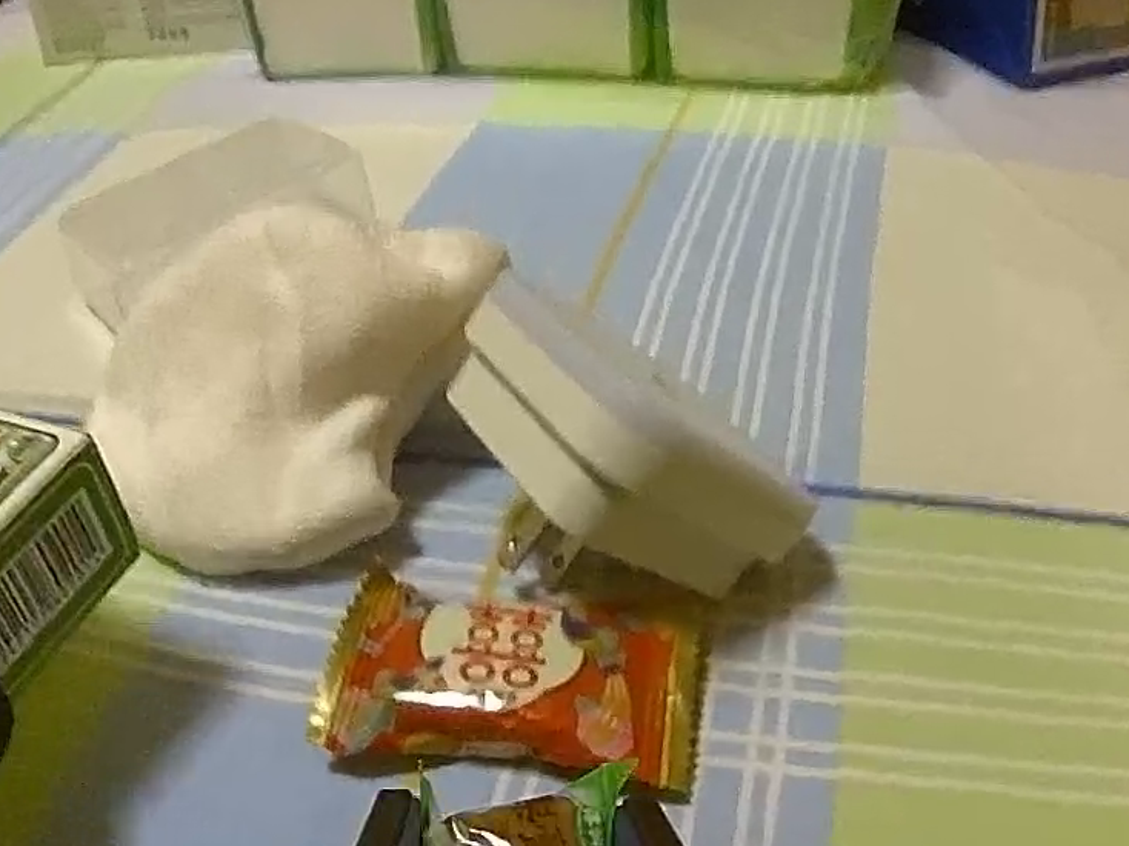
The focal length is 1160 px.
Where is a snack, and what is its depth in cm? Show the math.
Pixel: (548, 680)
Opposite edges: (329, 660), (696, 701)
Span in pixels = √((696 − 329)² + (701 − 660)²) = 369 px
Actual span ≈ 6.9 cm
Distance = focal length × actual span / span in pixels = 1160 × 6.9 / 369 = 21.7 cm
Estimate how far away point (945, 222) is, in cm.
32.9
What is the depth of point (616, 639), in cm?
21.4
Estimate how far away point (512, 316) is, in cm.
21.9
